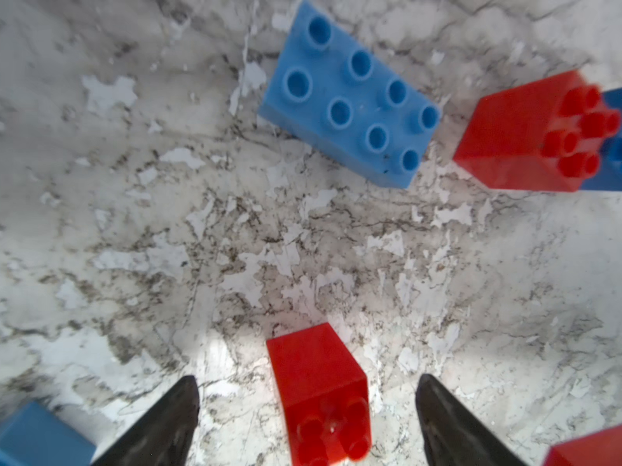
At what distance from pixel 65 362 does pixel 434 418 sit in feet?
0.435

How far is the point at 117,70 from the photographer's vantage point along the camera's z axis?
0.286 feet

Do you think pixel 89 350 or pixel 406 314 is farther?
pixel 406 314

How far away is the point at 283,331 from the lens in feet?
0.414

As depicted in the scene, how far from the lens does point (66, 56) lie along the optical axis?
82mm

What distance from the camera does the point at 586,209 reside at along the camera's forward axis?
18.2cm

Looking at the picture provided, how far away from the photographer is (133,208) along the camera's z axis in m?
0.096

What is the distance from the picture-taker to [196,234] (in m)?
0.105

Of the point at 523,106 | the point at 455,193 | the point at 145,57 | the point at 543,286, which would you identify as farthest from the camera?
the point at 543,286

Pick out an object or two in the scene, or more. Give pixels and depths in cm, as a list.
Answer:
- small red square brick (319, 387): 9.6 cm

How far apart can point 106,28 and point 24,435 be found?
13.5cm

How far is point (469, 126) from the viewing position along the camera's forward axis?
13.5cm

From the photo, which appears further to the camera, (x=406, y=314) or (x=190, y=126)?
(x=406, y=314)

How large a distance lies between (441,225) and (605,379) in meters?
0.243

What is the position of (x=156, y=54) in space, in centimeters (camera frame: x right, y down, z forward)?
(-5.4, -5.8, 9.0)

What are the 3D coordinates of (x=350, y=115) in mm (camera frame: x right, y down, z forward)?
(13, -38, 90)

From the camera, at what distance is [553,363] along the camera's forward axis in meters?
0.206

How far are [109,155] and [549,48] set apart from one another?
8.48 inches
